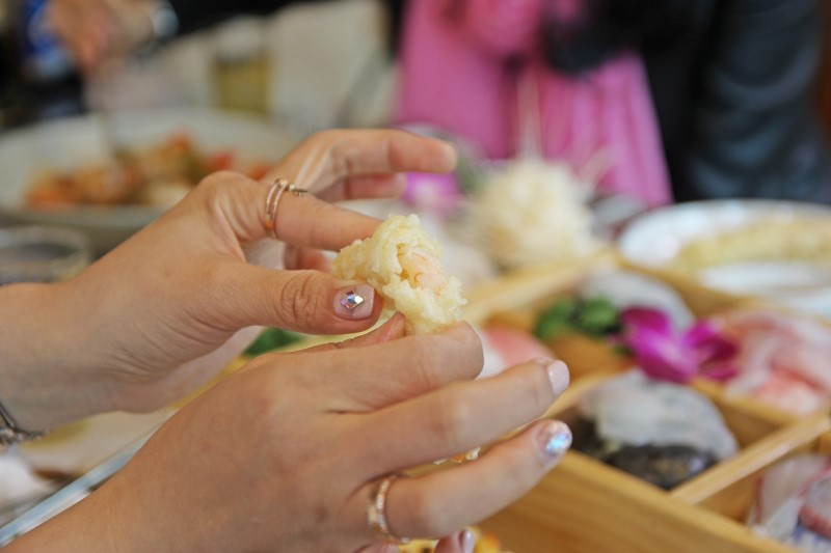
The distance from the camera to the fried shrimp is 0.388m.
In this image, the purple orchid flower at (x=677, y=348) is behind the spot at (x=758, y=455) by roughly 0.091m.
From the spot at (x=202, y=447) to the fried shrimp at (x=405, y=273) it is 0.079m.
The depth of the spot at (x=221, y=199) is 0.442m.
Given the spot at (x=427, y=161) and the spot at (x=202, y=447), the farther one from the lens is the spot at (x=427, y=161).
